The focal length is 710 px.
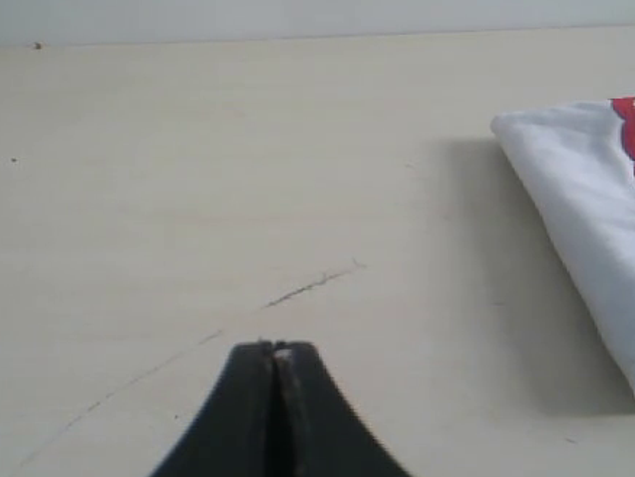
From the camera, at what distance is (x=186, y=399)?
1.062 ft

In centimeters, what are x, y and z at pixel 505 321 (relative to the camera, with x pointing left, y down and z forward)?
(-9.2, 4.0, 36.4)

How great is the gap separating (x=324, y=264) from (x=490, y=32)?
361 mm

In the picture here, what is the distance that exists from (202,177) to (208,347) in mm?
154

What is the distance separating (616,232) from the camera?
359mm

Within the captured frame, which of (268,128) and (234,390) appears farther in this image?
(268,128)

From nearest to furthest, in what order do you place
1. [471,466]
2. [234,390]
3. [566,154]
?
[234,390] → [471,466] → [566,154]

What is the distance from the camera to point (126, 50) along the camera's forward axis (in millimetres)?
639

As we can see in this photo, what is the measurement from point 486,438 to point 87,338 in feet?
0.632

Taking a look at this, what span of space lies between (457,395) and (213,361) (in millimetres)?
113

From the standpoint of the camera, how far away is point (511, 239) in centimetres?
41.5

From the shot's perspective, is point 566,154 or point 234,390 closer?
point 234,390

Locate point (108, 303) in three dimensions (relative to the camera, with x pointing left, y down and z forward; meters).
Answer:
(0.111, 0.035, 0.373)

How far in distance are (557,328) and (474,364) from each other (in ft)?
0.161

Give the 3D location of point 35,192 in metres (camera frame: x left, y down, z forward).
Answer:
(0.185, -0.030, 0.456)

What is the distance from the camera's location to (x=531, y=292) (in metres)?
0.380

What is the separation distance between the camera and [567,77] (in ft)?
1.903

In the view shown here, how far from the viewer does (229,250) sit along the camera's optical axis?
408mm

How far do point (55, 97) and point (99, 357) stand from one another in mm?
299

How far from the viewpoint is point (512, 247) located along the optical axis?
409mm

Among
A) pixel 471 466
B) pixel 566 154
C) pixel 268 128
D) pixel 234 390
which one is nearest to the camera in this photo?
pixel 234 390

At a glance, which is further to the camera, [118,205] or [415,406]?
[118,205]

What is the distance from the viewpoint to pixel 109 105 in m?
0.554
